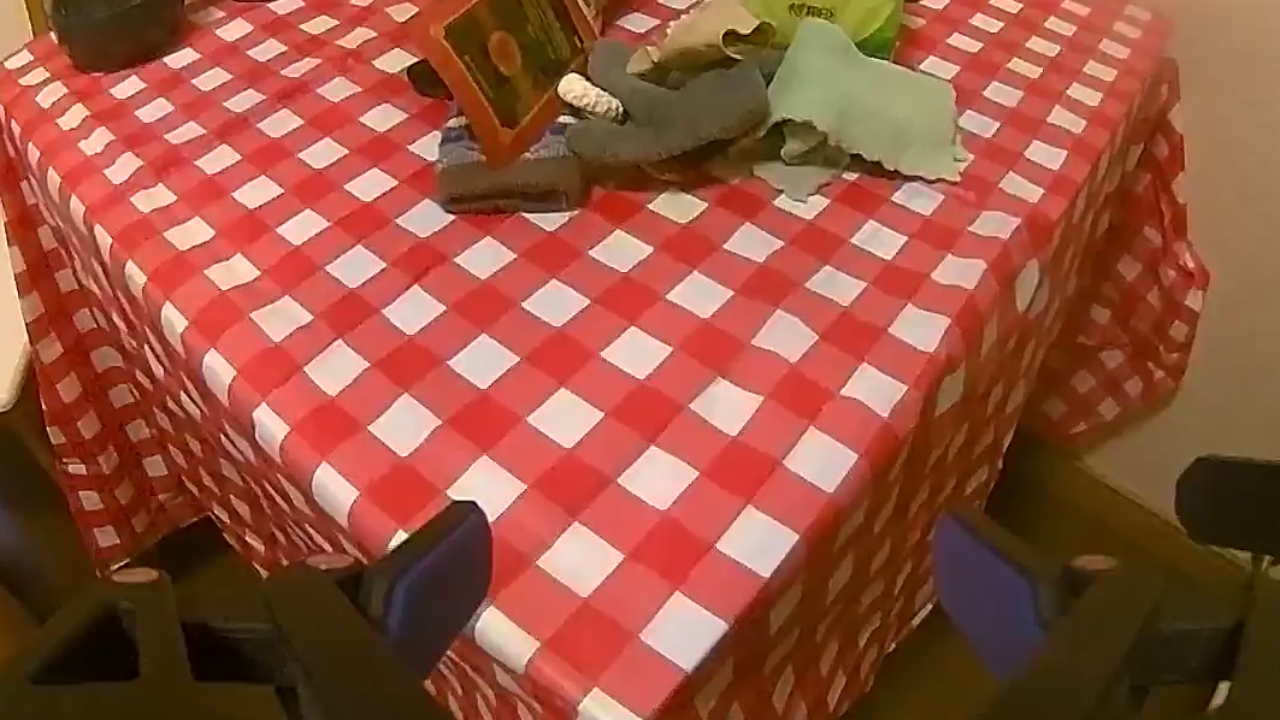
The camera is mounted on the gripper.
The dark folded cloth at 507,183 is how far from the camera (centimeters)? Digits only.
51.3
What's the overall length of the pale green cloth at 876,105 (centimeters)? Digits only.
13.1
Compute the depth of the grey sock in camera coordinates. Answer in centimeters. Digits only.
53.8
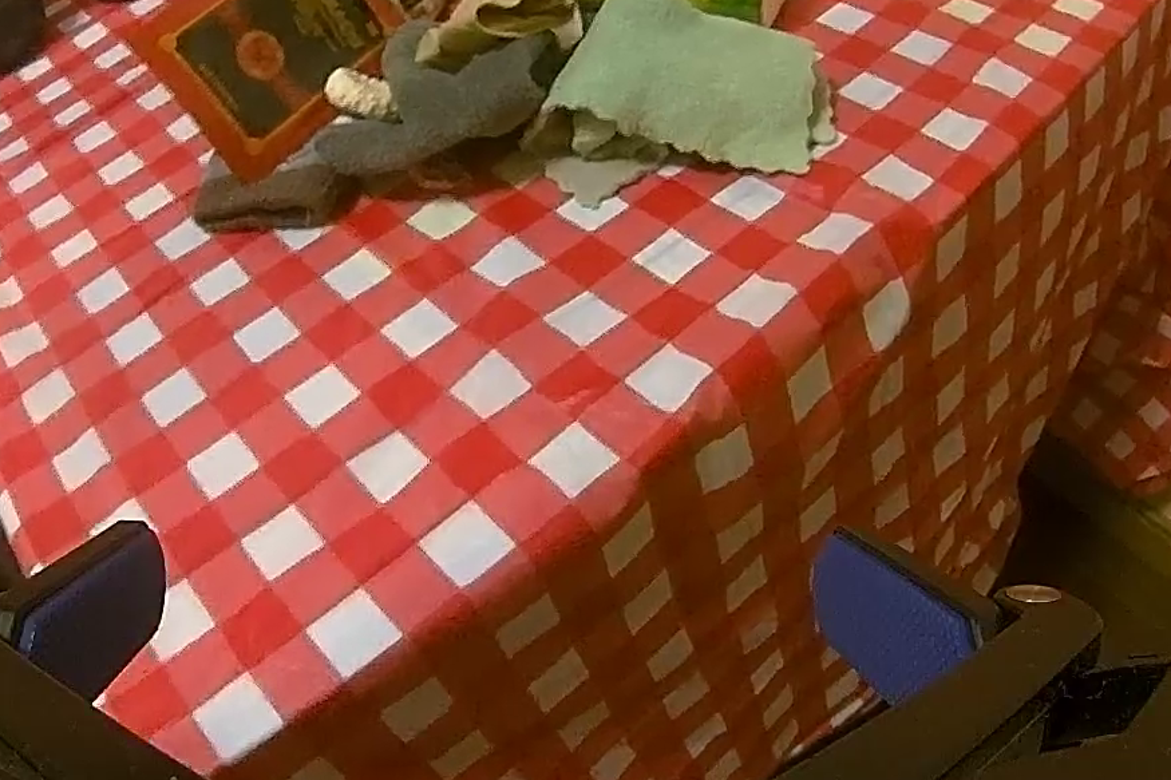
The green cloth is how far from the camera (centimeters)? Digits only.
49.1
What's the overall length of the green cloth (centimeters)? Digits only.
12.6
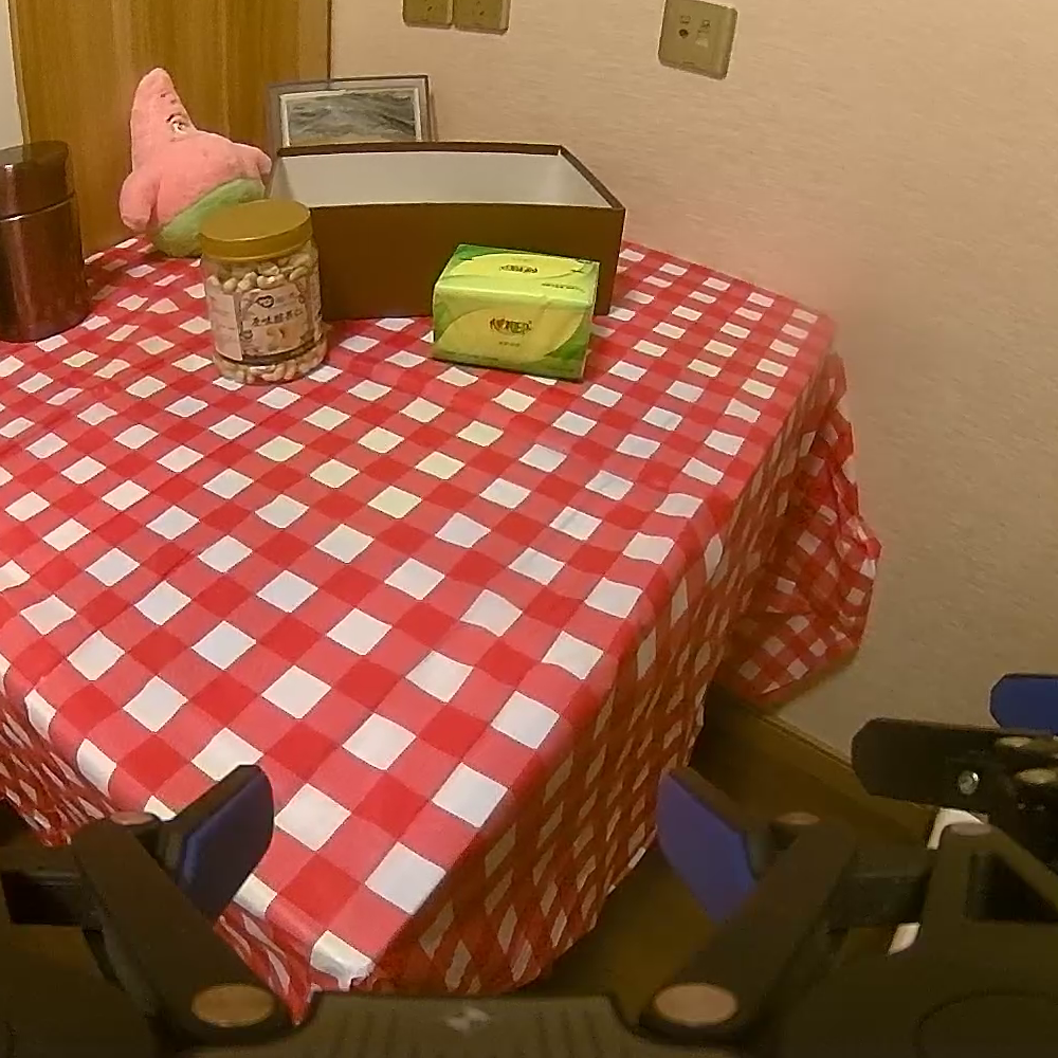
The pink plush is how far from the camera (centimeters)? Digits only.
75.3
